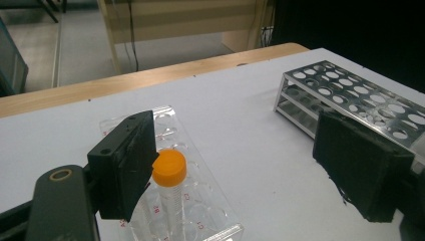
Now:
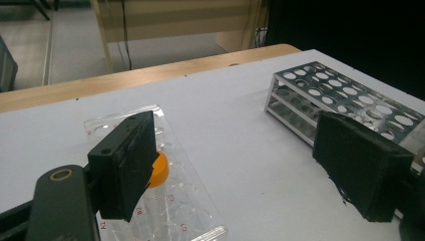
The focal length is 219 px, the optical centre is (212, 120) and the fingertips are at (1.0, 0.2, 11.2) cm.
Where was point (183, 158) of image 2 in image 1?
[197, 157]
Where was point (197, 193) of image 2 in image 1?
[212, 192]
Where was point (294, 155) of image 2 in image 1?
[304, 154]
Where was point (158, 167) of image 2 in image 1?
[177, 166]
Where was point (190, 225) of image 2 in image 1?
[206, 223]
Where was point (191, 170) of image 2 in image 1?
[206, 169]
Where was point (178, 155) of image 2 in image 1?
[192, 154]
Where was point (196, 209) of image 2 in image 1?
[212, 207]
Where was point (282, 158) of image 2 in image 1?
[292, 157]
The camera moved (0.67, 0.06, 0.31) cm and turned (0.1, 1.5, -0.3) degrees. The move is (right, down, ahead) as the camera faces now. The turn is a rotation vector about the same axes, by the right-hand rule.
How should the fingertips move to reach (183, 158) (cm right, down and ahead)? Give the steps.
Match in image 1: (197, 157)
Lens distortion: small
With the camera's turn undone = (197, 157) rotated by (-0.1, -1.5, 0.3) degrees = (191, 157)
Disparity in x = 191 - 183 = 8 px, too small to triangulate
Depth ≈ 19.6 cm
Right of the camera = (x - centre x) · depth / focal length = (183 - 212) · 19.6 / 219 = -2.6 cm
Down from the camera = (y - centre y) · depth / focal length = (158 - 120) · 19.6 / 219 = 3.4 cm
From the fingertips = (right, down, depth) - fingertips = (-2.6, 3.4, 19.6) - (1.0, 0.2, 11.2) = (-3.6, 3.2, 8.4) cm
Between the fingers? no
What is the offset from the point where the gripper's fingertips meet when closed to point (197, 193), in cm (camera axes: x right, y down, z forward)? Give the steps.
Match in image 1: (212, 192)
Lens distortion: small
With the camera's turn undone = (212, 192) rotated by (-0.1, -1.5, 0.3) degrees = (206, 192)
Disparity in x = 206 - 197 = 9 px, too small to triangulate
Depth ≈ 17.0 cm
Right of the camera = (x - centre x) · depth / focal length = (197 - 212) · 17.0 / 219 = -1.2 cm
Down from the camera = (y - centre y) · depth / focal length = (193 - 120) · 17.0 / 219 = 5.7 cm
From the fingertips = (right, down, depth) - fingertips = (-1.2, 5.7, 17.0) - (1.0, 0.2, 11.2) = (-2.2, 5.5, 5.8) cm
Between the fingers? no
